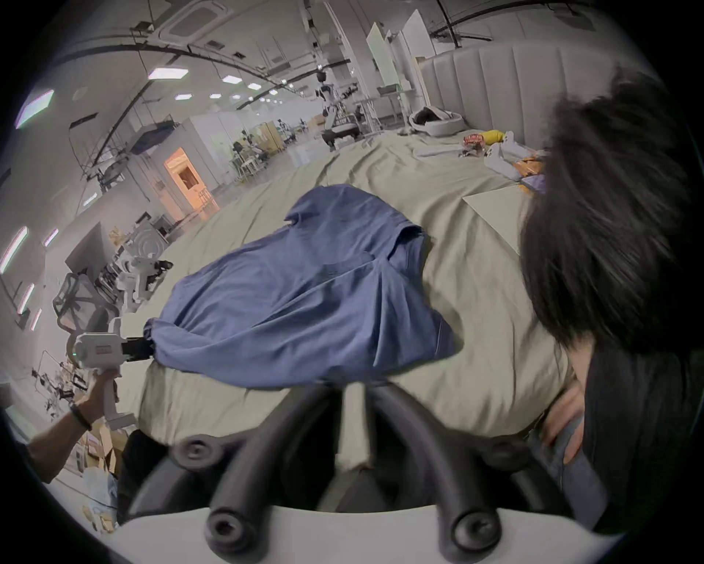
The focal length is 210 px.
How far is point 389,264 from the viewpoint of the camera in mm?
238

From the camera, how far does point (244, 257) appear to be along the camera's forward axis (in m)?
0.426

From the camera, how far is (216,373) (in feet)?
0.728

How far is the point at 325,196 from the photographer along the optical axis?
1.389 ft

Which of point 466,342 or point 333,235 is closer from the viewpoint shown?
point 466,342

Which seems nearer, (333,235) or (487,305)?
(487,305)

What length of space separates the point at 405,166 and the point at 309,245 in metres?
0.344

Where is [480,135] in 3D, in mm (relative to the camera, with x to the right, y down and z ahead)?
(397, -455, 458)

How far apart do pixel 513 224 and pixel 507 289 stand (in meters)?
0.127

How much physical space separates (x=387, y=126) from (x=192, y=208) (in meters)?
6.609

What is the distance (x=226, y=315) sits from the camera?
31.1 cm

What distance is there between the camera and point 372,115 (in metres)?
3.663

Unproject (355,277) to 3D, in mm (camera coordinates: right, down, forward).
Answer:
(4, -6, 249)

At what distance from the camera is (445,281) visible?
22.7 cm

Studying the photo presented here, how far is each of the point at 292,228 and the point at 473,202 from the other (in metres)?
0.356

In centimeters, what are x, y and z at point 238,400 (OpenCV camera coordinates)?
(-13.7, 14.1, 20.2)

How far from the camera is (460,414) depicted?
5.33 inches

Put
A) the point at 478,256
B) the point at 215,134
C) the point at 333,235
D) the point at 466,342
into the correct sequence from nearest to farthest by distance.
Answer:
the point at 466,342 → the point at 478,256 → the point at 333,235 → the point at 215,134

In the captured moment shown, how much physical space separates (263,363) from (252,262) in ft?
0.835

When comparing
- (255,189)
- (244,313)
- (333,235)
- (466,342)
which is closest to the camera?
(466,342)

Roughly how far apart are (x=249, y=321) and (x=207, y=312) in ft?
0.452

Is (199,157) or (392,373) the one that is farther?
(199,157)

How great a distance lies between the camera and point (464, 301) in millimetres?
202
